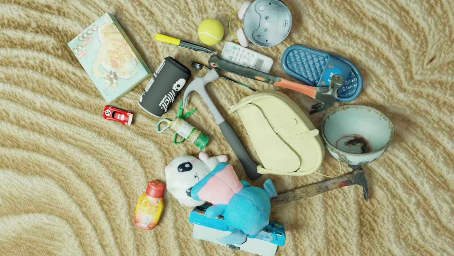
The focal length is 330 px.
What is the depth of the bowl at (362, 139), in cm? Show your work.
Edge pixels: (321, 133), (394, 133)
Actual span across the line of sight ≈ 17.7 cm
Apparent span = 394 - 321 = 73 px
Distance from the camera = focal length × actual span / apparent span = 330 × 17.7 / 73 = 80.0 cm
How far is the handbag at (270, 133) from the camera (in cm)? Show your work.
Edge pixels: (260, 92), (301, 175)
Actual span across the line of sight ≈ 22.6 cm
Apparent span = √((301 - 260)² + (175 - 92)²) = 93 px
Distance from the camera = focal length × actual span / apparent span = 330 × 22.6 / 93 = 80.2 cm
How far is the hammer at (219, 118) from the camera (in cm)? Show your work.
Edge pixels: (207, 72), (253, 180)
Actual span across the line of sight ≈ 31.0 cm
Apparent span = √((253 - 207)² + (180 - 72)²) = 117 px
Distance from the camera = focal length × actual span / apparent span = 330 × 31.0 / 117 = 87.4 cm
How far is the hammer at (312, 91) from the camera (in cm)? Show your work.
Edge pixels: (208, 62), (342, 84)
Actual span across the line of sight ≈ 33.7 cm
Apparent span = √((342 - 208)² + (84 - 62)²) = 136 px
Distance from the camera = focal length × actual span / apparent span = 330 × 33.7 / 136 = 81.8 cm
